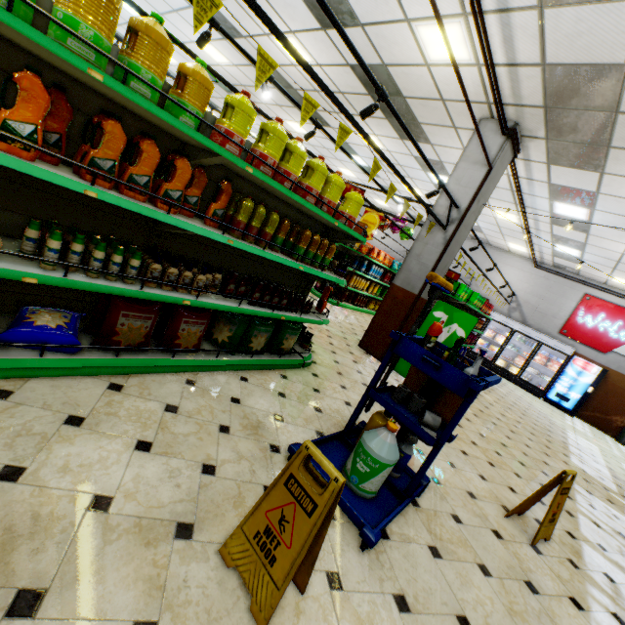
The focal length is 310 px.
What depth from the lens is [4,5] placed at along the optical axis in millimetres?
1478

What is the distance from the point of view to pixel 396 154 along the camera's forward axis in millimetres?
9516

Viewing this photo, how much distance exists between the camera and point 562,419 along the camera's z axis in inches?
402

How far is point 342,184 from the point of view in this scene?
3391 mm

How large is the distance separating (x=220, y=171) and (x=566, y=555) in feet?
16.4

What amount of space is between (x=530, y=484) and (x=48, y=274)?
18.8 ft

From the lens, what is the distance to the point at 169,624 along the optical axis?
1279 mm

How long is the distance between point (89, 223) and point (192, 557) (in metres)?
2.37

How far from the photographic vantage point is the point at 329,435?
2816 millimetres

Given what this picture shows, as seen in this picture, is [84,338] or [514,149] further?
[514,149]

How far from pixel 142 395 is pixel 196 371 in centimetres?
67

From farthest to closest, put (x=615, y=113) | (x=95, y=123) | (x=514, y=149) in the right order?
(x=514, y=149)
(x=615, y=113)
(x=95, y=123)

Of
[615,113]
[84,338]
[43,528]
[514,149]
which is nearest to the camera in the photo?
[43,528]

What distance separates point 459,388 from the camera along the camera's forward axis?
2338 mm

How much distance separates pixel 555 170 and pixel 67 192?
8.12 m

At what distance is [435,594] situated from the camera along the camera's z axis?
6.50 ft

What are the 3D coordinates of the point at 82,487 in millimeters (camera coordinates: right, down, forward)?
(-1186, 904, 1611)

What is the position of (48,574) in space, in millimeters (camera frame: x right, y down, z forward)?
(-1058, 1050, 1252)

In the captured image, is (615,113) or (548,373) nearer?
(615,113)

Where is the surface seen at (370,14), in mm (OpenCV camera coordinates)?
(880, -4516, 4730)

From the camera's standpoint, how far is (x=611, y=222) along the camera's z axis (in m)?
7.28

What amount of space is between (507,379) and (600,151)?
9.99 meters
